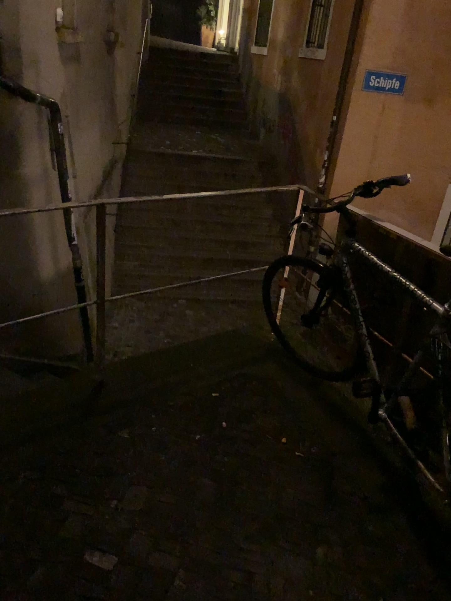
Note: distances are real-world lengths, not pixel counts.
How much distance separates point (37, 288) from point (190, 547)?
2.64m

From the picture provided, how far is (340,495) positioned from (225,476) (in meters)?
0.45

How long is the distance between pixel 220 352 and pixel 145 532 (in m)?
1.21

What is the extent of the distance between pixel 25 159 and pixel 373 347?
8.41 ft

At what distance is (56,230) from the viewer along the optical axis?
394cm

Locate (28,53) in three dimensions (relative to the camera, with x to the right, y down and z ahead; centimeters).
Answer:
(-125, -153, 317)

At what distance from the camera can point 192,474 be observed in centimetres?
193

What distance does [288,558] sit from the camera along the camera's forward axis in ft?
5.41

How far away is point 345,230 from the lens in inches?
91.7

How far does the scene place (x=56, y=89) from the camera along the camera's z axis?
3.85 meters

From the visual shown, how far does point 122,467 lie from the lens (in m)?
1.93

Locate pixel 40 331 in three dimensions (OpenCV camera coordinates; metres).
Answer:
(-1.53, 0.31, 4.12)

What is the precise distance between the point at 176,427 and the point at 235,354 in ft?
2.25

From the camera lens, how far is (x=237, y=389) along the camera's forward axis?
2.47 m

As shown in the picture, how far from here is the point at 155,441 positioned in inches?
81.8

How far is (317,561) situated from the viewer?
165cm

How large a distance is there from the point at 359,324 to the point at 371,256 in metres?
0.32

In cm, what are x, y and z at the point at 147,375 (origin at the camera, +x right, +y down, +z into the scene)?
(-38, 41, 250)
